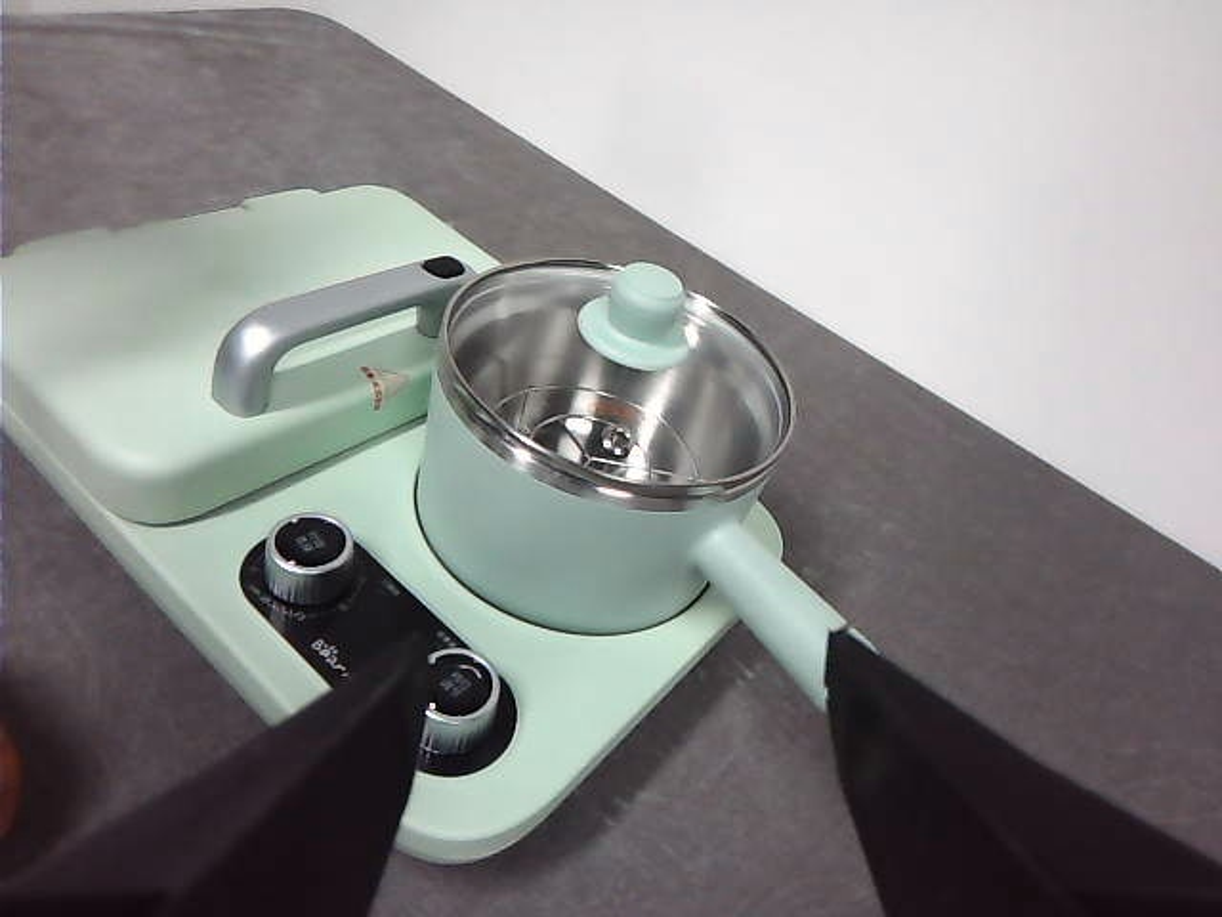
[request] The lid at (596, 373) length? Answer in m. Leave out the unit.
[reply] 0.158
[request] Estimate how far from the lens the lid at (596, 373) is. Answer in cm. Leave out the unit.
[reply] 37.3
